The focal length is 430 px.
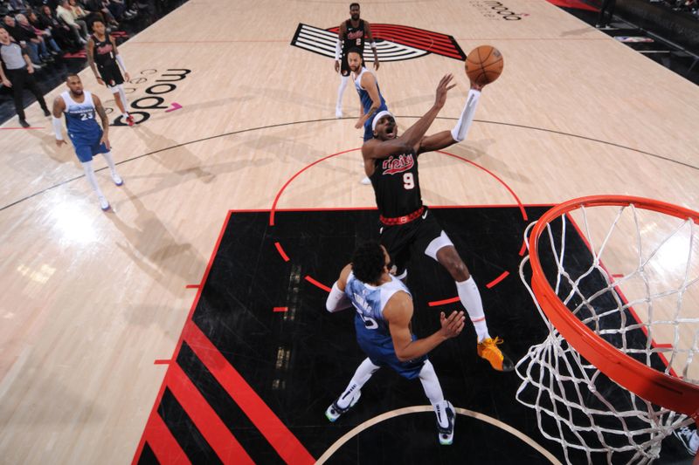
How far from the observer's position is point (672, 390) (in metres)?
2.07

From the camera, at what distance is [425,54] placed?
435 inches

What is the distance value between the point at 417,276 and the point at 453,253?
1.03 m

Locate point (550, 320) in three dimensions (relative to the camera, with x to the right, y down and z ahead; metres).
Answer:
(1.27, 0.56, 2.69)

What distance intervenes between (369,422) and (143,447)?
1.78 m

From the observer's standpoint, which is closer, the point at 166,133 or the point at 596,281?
the point at 596,281

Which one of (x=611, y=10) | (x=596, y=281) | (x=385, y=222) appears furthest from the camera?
(x=611, y=10)

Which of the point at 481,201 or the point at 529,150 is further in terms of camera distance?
the point at 529,150

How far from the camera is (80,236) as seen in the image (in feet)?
17.6

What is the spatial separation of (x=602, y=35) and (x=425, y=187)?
1004cm

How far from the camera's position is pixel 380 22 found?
1335cm

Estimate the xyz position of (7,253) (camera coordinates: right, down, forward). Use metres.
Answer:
(-4.13, 0.25, 5.17)

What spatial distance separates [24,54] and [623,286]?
9.77 meters

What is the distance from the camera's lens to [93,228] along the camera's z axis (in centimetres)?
550

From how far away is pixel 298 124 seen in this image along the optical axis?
785 cm

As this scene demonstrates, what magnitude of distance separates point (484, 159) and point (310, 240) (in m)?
3.31

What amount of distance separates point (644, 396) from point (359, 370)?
1815 millimetres

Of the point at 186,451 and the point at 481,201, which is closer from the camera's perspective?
the point at 186,451

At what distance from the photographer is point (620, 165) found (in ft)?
21.9

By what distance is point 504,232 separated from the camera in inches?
209

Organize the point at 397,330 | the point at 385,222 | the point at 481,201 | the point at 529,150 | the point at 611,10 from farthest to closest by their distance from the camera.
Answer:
the point at 611,10, the point at 529,150, the point at 481,201, the point at 385,222, the point at 397,330

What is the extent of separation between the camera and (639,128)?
7664 mm

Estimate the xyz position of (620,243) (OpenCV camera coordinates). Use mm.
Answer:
(3289, 138, 5184)
